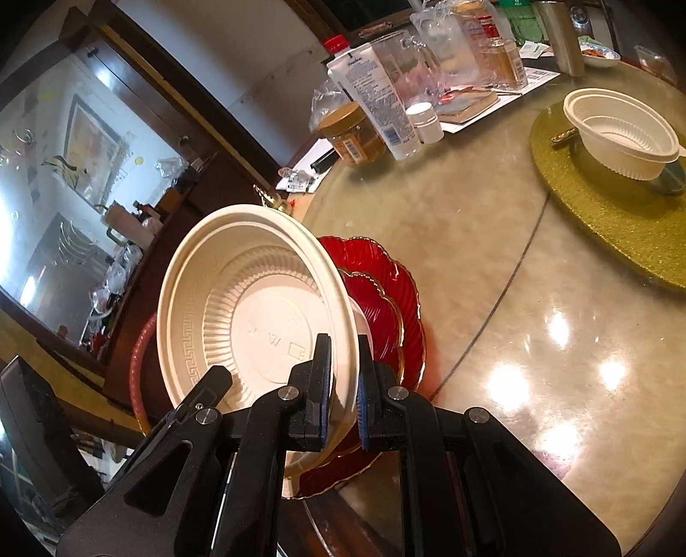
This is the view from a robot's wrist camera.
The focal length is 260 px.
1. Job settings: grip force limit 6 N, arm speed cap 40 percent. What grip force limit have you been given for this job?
The grip force limit is 6 N.
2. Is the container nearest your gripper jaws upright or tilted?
Tilted on its side
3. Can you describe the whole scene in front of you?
A black gripper is at the rim of a tipped cream bowl, with red gold-edged plates behind it on a glossy table. Another pale bowl sits on a yellow-green mat to the right, and bottles, jars and other items are gathered at the far side. A large mirror or glass panel in a dark wooden frame is on the left.
4. How far is the cream ribbed bowl at (257, 317) from where the picture was taken (m)? Round it. Reply in plain English.
The z-distance from the camera to the cream ribbed bowl at (257, 317) is 0.16 meters.
5. what is distance of the scalloped red plate at (386, 295) to the camera
Measure in m. Round it. Reply in plain English.
The scalloped red plate at (386, 295) is at a depth of 0.17 meters.
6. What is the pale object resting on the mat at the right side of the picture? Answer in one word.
Bowl
